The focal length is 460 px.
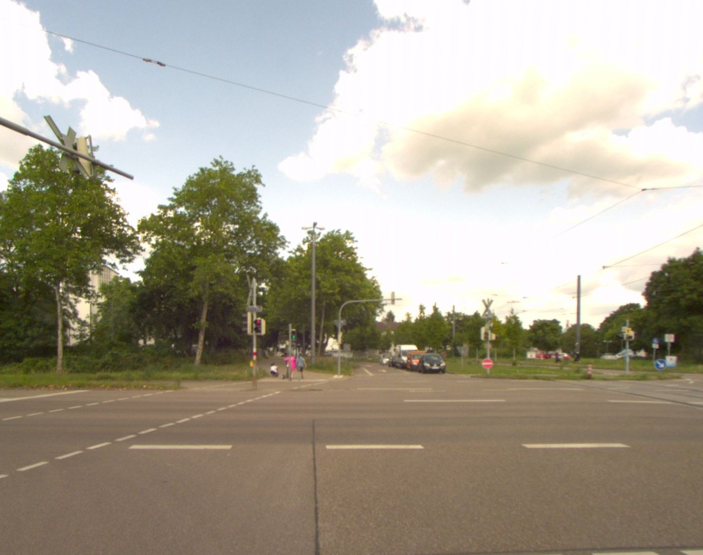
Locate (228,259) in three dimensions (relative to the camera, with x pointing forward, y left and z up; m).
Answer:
(31.28, 8.60, 1.22)

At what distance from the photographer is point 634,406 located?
46.8 feet

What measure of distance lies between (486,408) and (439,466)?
716 centimetres

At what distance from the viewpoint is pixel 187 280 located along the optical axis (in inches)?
1187

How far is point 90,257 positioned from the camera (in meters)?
23.8

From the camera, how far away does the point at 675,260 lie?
56.7 meters

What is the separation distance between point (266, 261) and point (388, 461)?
26.6 m

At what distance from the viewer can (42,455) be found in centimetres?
638

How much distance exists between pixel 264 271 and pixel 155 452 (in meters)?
24.6

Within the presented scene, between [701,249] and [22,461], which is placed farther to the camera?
[701,249]

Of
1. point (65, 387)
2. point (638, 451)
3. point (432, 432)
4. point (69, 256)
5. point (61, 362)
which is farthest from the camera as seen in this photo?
point (61, 362)

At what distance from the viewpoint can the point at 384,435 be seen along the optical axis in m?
8.67

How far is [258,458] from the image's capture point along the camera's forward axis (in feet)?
21.6

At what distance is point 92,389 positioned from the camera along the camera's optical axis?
1616 centimetres

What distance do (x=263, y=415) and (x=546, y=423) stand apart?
645 centimetres

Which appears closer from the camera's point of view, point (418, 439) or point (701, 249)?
point (418, 439)

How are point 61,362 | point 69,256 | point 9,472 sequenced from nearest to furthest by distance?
point 9,472, point 69,256, point 61,362

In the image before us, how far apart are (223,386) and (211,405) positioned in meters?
8.14

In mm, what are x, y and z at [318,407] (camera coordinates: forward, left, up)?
(12789, 977, -3692)

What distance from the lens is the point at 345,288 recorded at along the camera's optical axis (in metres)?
43.7

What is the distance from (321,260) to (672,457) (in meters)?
36.5

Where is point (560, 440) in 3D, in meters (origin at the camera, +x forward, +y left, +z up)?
(8.42, -3.60, -2.90)

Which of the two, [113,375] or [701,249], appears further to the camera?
[701,249]
